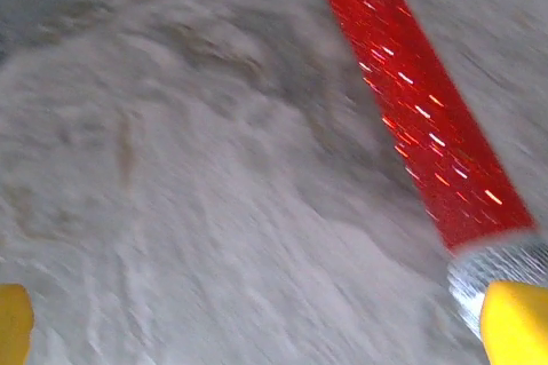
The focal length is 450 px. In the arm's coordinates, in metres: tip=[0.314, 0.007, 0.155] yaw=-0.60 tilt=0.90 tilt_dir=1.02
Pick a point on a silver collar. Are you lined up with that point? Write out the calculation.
Silver collar: pixel (503, 267)
Going straight down, the gripper lands at: (272, 338)
Offset right in the image ≈ 0.095 m
Offset up in the image ≈ 0.024 m
Image right, in the arm's axes = (cos(yaw), sin(yaw)) = (cos(-0.60), sin(-0.60)) = (0.825, -0.565)
Image up, in the arm's axes = (-sin(yaw), cos(yaw)) = (0.565, 0.825)
Move = offset right * image right + offset up * image up = 0.095 * (0.825, -0.565) + 0.024 * (0.565, 0.825) = (0.092, -0.034) m
Goal = tip + move = (0.314, 0.007) + (0.092, -0.034) = (0.406, -0.027) m
Distance to move = sqrt(0.092^2 + (-0.034)^2) = 0.098 m
Lined up (within 0.02 m)? 0.098 >= 0.02, so no
